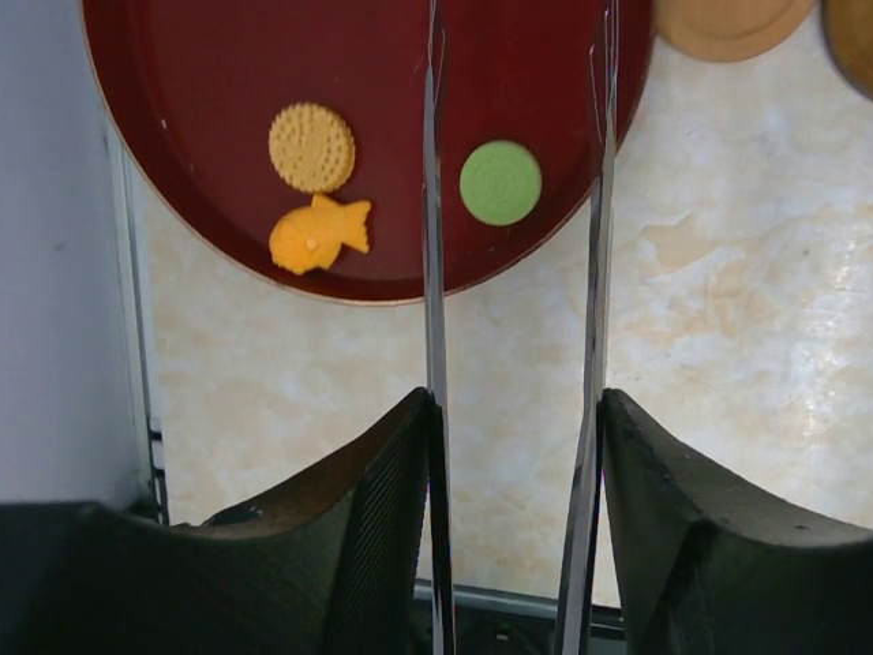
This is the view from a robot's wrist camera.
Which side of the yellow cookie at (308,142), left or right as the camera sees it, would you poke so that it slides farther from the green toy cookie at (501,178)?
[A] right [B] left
A
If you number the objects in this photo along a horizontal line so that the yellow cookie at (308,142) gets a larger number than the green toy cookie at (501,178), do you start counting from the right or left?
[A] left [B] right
B
